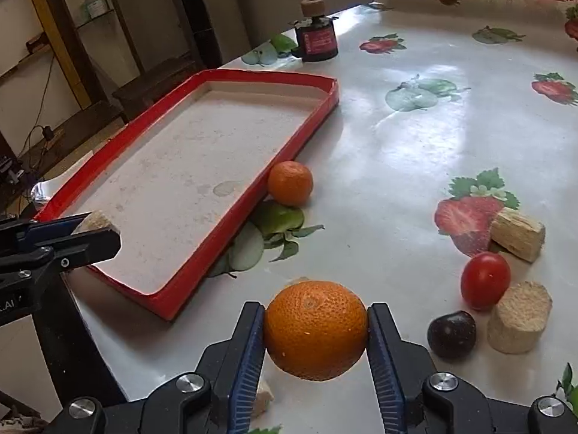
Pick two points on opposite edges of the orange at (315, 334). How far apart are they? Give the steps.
True size ≈ 3.3 cm
Opposite edges: (311, 381), (321, 280)
Size in the image = √((321 − 311)² + (381 − 280)²) = 101 px
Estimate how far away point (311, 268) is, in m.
0.25
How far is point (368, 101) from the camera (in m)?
0.40
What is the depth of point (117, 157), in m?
0.38
